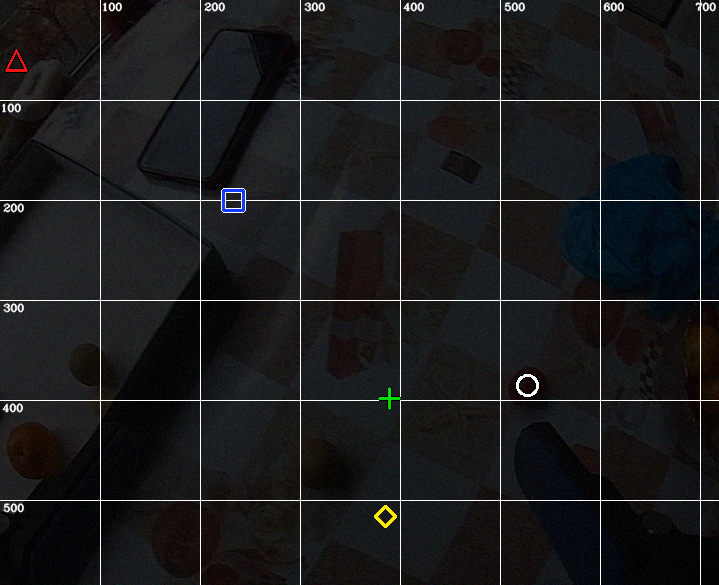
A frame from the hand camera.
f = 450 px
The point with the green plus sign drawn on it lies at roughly 25.5 cm from the camera.
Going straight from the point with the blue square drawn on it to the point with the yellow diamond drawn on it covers 22.6 cm.
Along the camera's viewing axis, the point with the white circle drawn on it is 23.8 cm out.
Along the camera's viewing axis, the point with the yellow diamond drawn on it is 23.3 cm out.
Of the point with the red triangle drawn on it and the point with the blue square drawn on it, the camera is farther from the point with the red triangle drawn on it.
